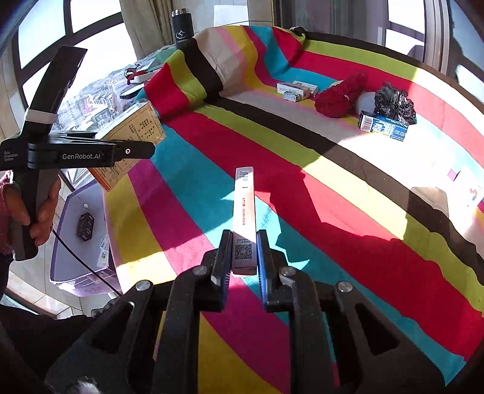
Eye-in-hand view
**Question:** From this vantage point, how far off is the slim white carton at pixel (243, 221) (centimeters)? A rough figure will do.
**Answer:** 13 centimeters

